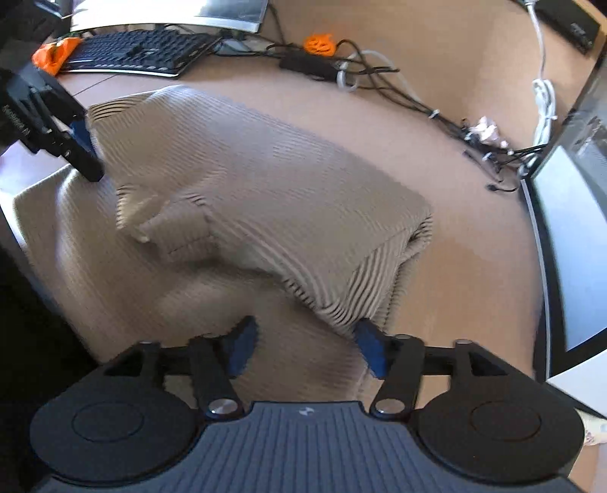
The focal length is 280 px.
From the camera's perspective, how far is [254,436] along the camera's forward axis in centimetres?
4.7

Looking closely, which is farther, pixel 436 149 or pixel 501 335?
pixel 436 149

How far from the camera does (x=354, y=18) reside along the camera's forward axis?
371 mm

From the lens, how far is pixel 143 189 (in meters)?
0.170

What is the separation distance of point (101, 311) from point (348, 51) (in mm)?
539

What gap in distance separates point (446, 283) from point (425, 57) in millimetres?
401

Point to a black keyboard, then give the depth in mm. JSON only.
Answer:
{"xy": [133, 51], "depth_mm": 347}

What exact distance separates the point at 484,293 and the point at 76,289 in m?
0.345

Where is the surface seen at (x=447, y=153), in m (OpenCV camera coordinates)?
(0.218, -0.154, 0.372)

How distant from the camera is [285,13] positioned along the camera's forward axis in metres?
0.409

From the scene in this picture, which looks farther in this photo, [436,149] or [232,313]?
[436,149]

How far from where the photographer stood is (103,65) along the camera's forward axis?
340 mm

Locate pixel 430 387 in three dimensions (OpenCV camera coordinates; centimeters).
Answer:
(8.7, 9.2, 16.7)

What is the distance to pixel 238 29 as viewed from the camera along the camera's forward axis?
0.986ft

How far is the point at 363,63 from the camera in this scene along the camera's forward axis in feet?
1.167

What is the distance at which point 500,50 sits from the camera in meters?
0.289

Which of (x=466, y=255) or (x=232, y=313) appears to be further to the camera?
(x=466, y=255)

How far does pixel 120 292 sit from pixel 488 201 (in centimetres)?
41.7
